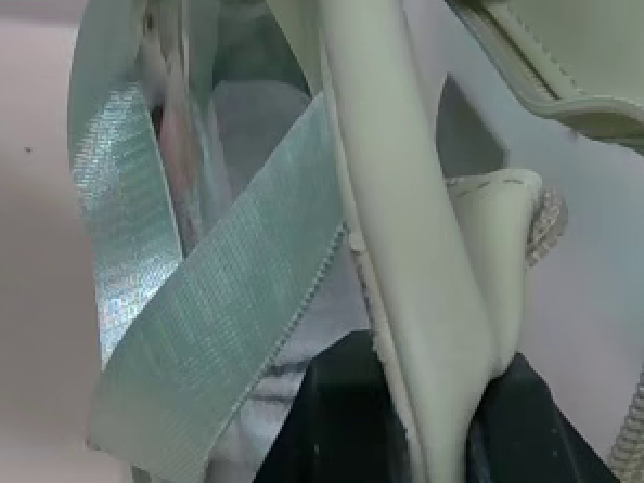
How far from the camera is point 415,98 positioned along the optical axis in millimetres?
90

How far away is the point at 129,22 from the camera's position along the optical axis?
0.634 ft

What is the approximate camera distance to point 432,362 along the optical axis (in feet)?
0.237

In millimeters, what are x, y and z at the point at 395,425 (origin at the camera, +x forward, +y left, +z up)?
(69, -6, -15)

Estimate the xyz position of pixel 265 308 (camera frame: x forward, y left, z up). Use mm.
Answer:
(112, 7, -9)

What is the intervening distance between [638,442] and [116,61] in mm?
151

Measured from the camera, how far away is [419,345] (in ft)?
0.239

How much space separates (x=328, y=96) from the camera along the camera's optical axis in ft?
0.311

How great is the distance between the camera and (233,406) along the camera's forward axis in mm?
123

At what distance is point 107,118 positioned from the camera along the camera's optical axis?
0.659ft

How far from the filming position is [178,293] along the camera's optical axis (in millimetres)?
122

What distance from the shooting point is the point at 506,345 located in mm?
79

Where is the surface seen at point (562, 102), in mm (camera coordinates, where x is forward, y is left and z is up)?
(109, -31, 18)
